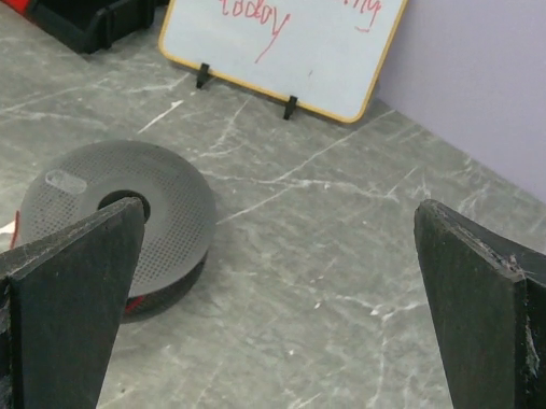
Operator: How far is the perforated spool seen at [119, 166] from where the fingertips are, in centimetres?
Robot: 43.7 cm
